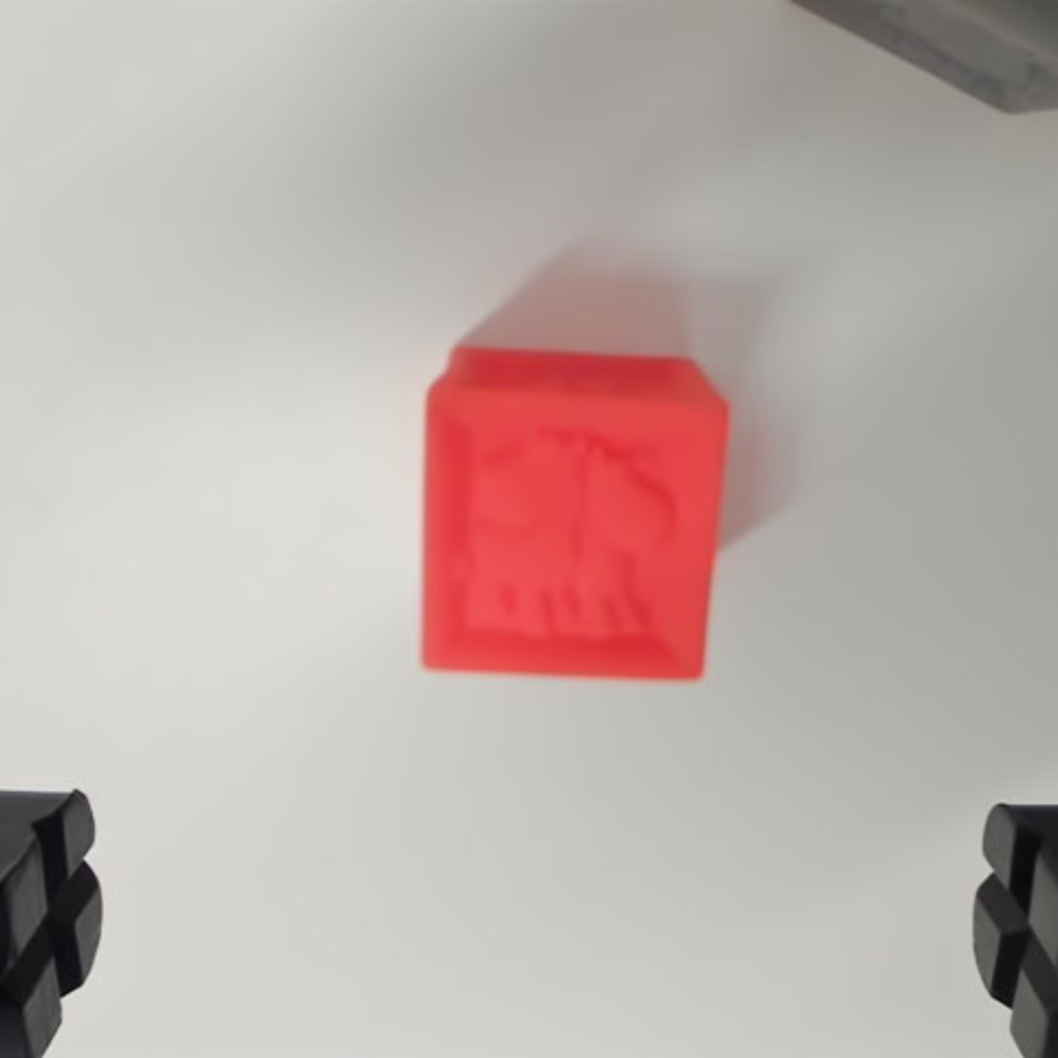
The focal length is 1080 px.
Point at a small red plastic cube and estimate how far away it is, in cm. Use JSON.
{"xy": [574, 474], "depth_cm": 20.3}
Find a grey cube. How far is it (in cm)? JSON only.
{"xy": [1015, 54], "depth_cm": 18.4}
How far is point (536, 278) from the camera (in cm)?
23.9
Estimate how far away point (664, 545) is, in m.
0.206
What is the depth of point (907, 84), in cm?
22.6
